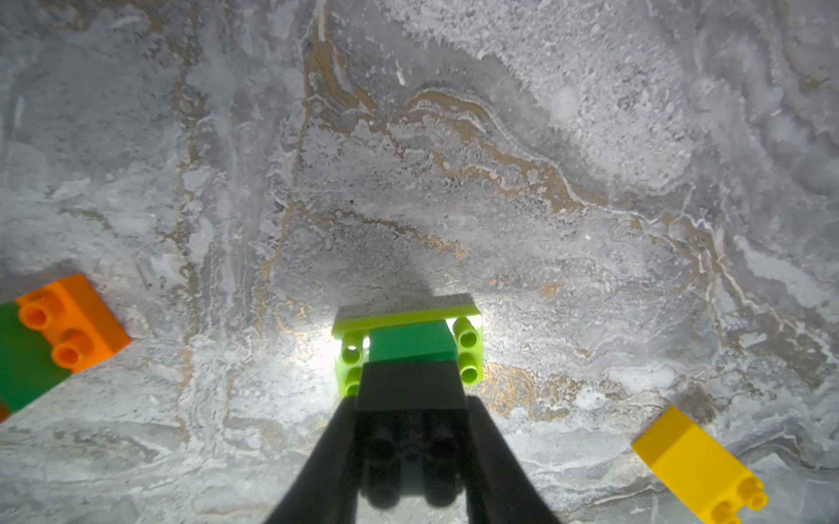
What lateral correction lines the TCP up with the orange brick at column 80, row 332?
Answer: left by 0.123 meters
How much should the hand move up or down, in its own frame, to line up with the orange brick at column 80, row 332?
Answer: up by 0.013 meters
How far forward along the gripper's axis does the orange brick at column 80, row 332 sit relative to the gripper's fingertips?
Answer: 0.021 meters
